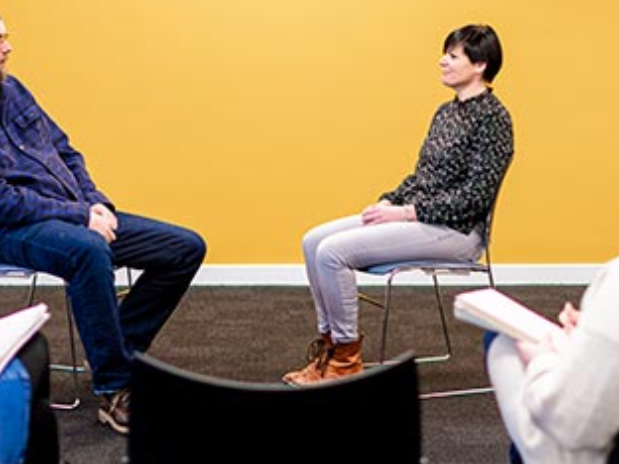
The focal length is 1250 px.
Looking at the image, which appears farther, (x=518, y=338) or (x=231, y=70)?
(x=231, y=70)

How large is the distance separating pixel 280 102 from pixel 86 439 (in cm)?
267

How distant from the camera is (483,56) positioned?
172 inches

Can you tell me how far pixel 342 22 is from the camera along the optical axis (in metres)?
6.11

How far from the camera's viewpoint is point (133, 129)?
621cm

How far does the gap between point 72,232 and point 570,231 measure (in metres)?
3.02

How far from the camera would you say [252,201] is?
6267 mm

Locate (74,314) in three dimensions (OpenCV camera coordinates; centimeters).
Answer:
(-77, 27, 410)

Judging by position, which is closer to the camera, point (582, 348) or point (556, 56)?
point (582, 348)

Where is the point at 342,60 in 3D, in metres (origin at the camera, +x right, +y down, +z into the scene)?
(0.16, -0.84, 6.14)

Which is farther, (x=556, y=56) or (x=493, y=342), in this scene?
(x=556, y=56)

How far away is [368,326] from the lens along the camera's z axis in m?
5.41

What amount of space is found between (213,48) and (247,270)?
3.63 ft

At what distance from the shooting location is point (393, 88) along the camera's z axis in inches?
242

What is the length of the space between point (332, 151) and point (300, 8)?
2.32 ft

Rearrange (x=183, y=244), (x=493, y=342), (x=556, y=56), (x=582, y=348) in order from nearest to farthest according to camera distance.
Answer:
(x=582, y=348), (x=493, y=342), (x=183, y=244), (x=556, y=56)

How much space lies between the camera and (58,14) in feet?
20.1

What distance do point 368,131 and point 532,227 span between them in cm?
96

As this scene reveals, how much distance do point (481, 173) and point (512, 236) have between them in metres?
2.02

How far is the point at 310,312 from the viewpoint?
566 cm

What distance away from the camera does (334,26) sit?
6.11 m

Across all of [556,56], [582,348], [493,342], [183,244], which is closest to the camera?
[582,348]

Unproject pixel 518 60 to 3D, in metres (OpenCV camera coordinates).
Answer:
(1.02, -0.84, 6.13)
